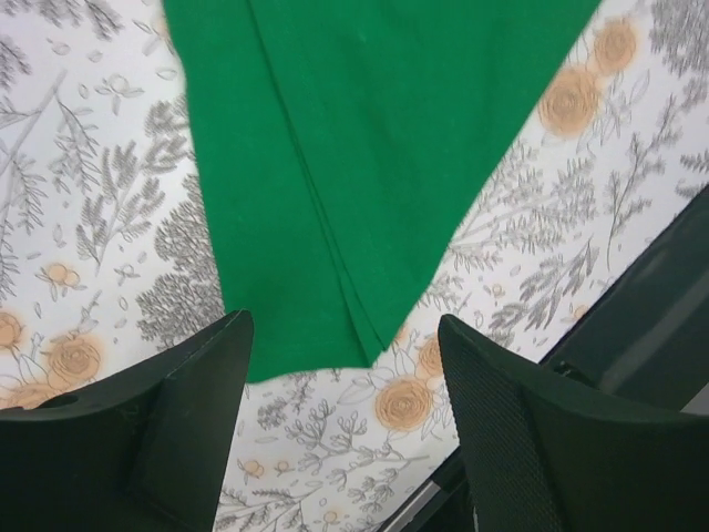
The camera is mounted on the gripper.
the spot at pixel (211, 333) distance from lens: 12.0 centimeters
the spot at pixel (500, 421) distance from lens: 8.8 centimeters
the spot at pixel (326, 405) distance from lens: 28.0 centimeters
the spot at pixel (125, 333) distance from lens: 24.9 centimeters
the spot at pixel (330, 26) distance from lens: 22.5 centimeters
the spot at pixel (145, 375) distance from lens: 9.0 centimeters
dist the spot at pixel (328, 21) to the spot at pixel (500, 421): 21.4 centimeters
